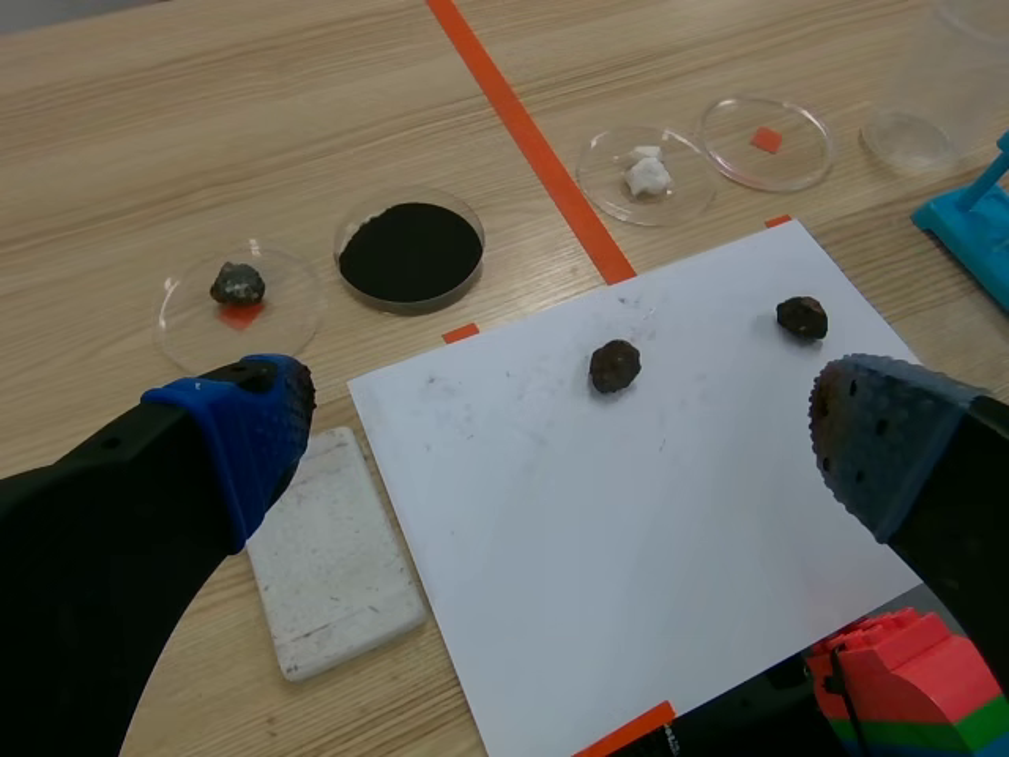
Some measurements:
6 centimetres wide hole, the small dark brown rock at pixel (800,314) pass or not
Yep
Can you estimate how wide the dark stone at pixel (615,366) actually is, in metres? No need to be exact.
About 0.03 metres, judging by the image.
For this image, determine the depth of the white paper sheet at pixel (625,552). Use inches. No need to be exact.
Depth: 11 inches.
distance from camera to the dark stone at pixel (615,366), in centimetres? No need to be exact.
Close to 32 centimetres.
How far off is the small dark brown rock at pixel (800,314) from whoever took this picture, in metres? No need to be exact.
Its depth is about 0.34 metres.
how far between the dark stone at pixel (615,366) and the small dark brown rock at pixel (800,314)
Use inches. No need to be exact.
roughly 4 inches
